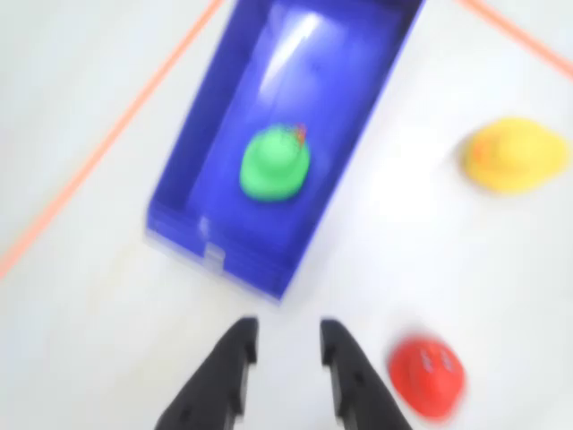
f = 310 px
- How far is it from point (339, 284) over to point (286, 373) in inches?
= 3.2
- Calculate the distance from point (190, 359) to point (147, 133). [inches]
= 8.8
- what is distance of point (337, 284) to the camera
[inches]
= 10.1
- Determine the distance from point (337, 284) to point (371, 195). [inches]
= 3.2
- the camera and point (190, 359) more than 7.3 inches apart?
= yes
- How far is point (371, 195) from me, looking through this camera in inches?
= 10.5
